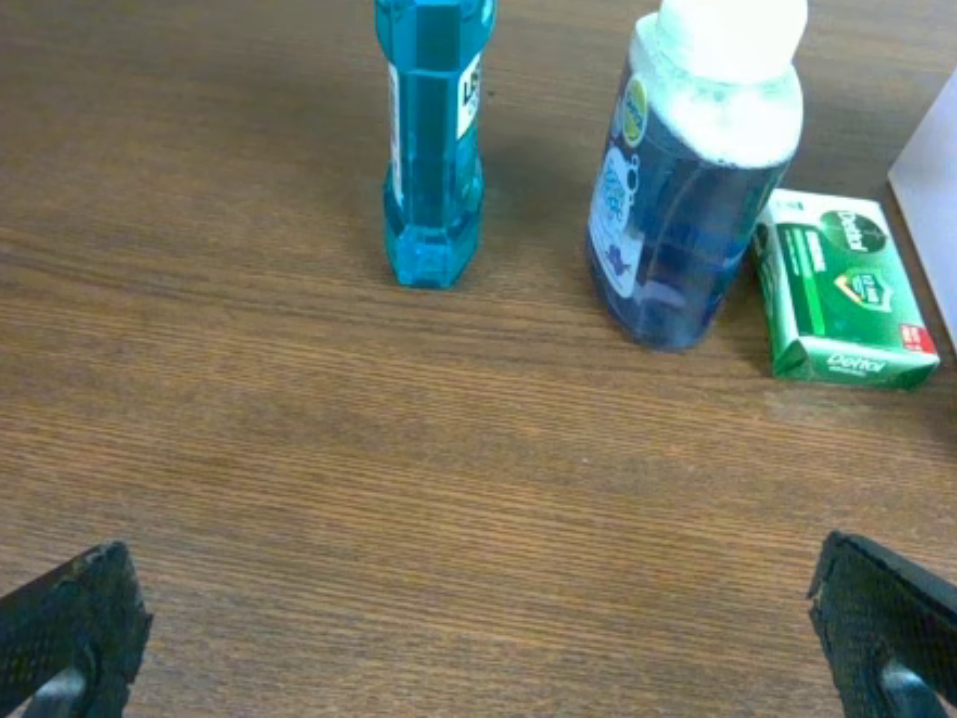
Q: In a straight line, how far is the dark blue bottle at x=686, y=196 from the fingertips (mm)? Just the number.
A: 165
Q: How far is the teal bottle at x=435, y=113 displaced sideways from the gripper fingers (mm)? Just the number. Use signs: + is right.
A: -18
Q: Along the approach axis only, how far from the fingertips to the teal bottle at x=435, y=113 (mm)? Just the number.
A: 167
Q: if the hand moves 80 mm straight ahead, does it still fall short of the green packet at x=843, y=291
A: Yes
Q: You're trying to reach the green packet at x=843, y=291. Move left or right?
A: right
